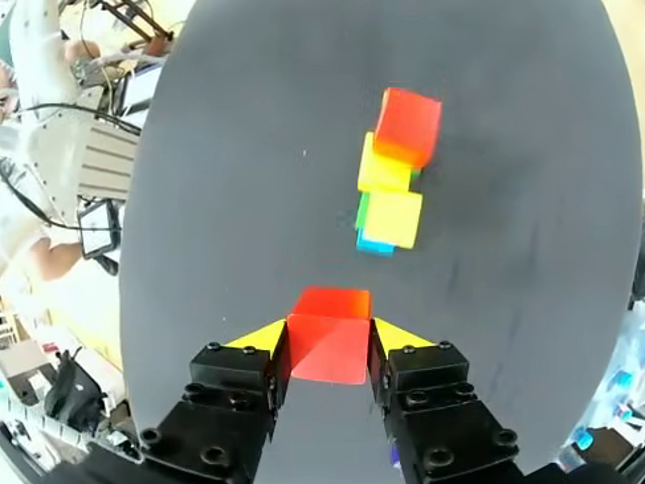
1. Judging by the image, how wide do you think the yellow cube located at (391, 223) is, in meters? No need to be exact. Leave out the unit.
0.03
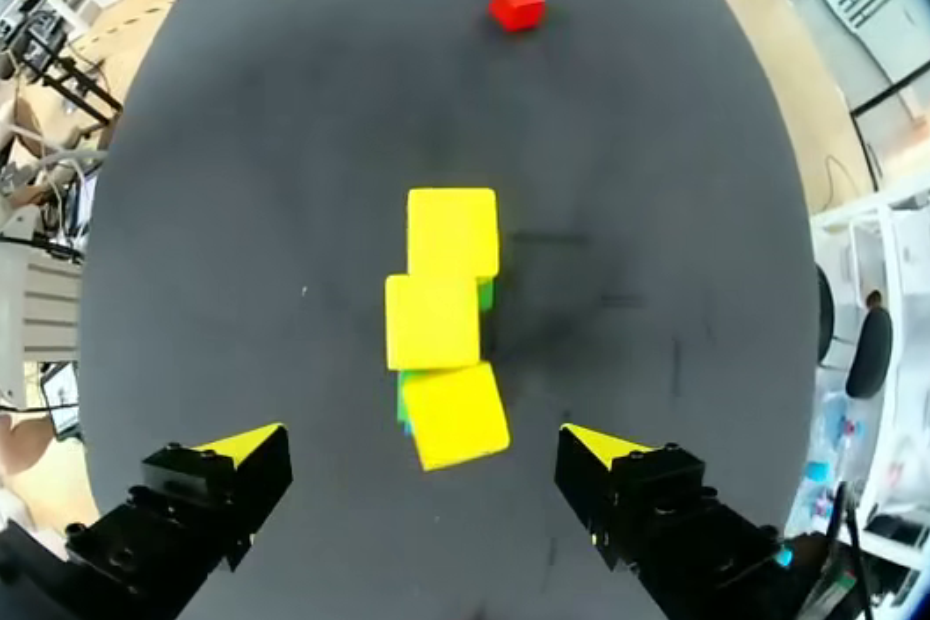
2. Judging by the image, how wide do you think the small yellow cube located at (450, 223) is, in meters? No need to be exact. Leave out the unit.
0.03
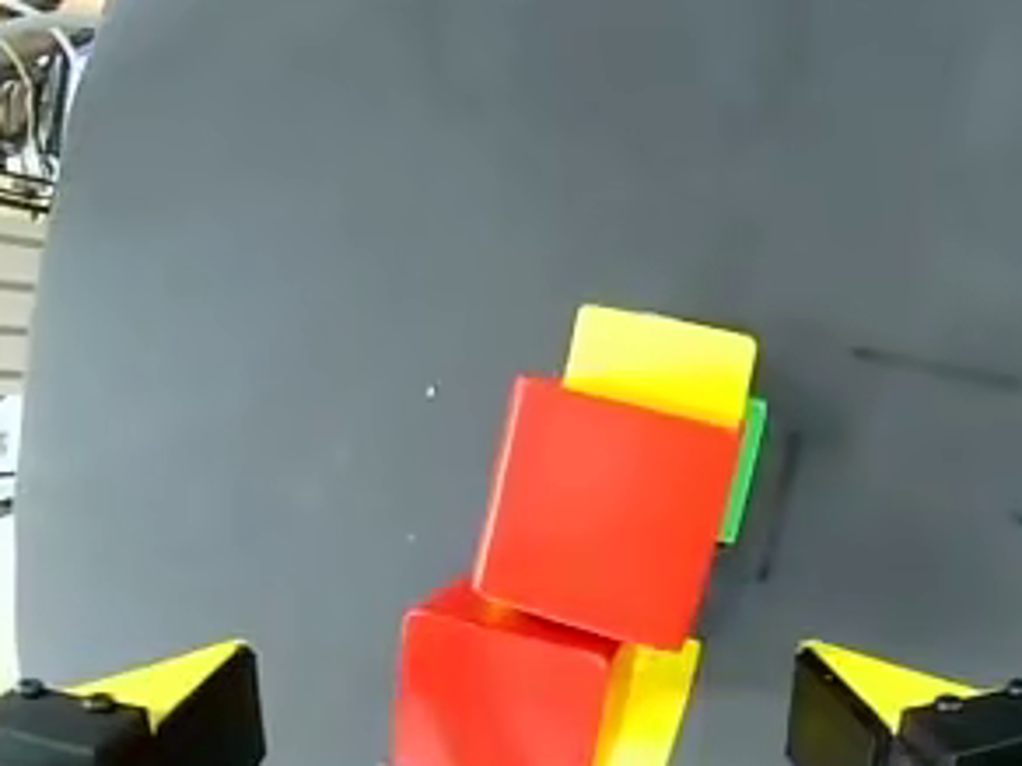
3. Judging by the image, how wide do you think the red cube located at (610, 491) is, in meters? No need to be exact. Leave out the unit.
0.03
